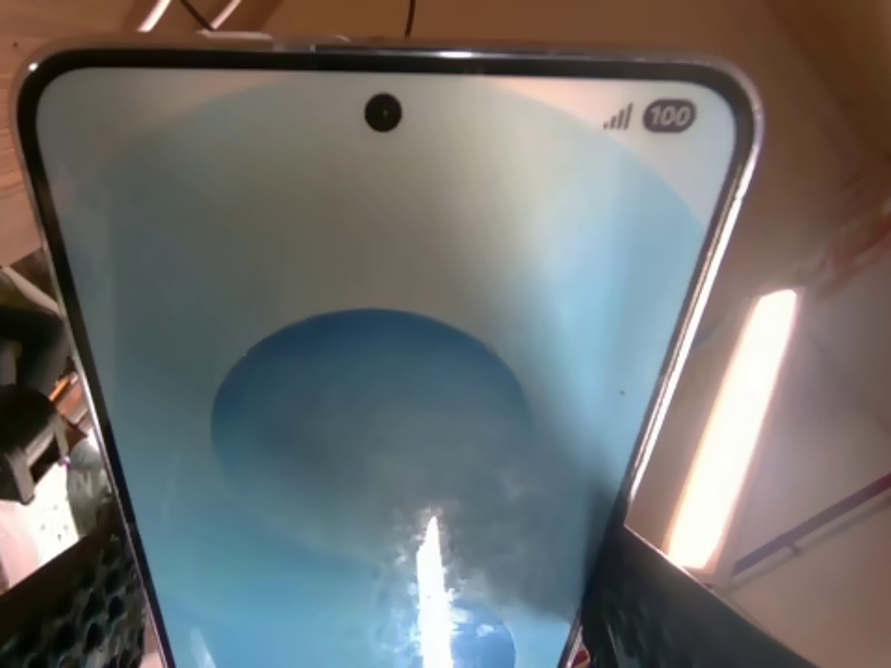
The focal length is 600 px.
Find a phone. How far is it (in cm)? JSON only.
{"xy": [385, 238], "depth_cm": 6.7}
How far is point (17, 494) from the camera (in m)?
0.443
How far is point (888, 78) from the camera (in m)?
0.681
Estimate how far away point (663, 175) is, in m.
0.063
